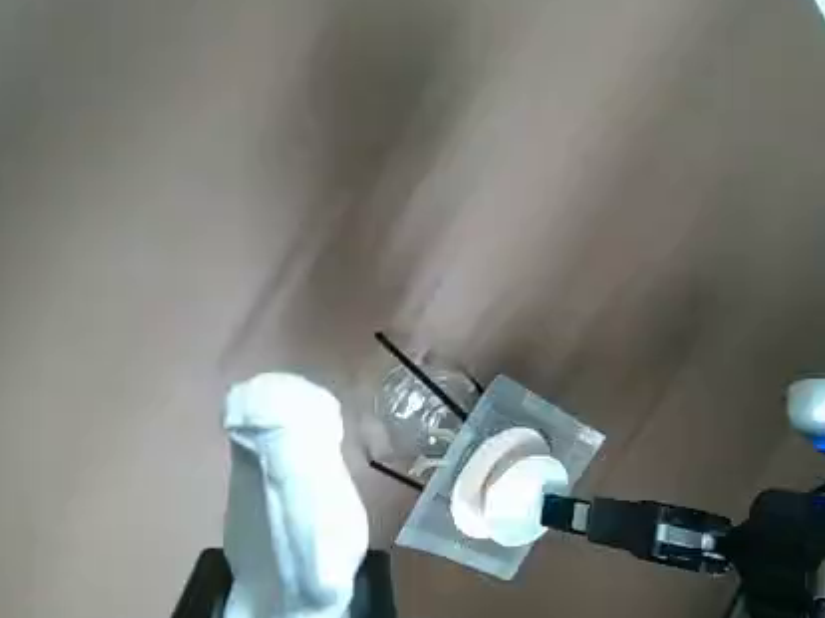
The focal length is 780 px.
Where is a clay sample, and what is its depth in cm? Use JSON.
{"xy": [287, 527], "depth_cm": 13.5}
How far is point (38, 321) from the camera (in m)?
0.449
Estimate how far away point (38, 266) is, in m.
0.438
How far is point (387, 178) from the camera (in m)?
0.524
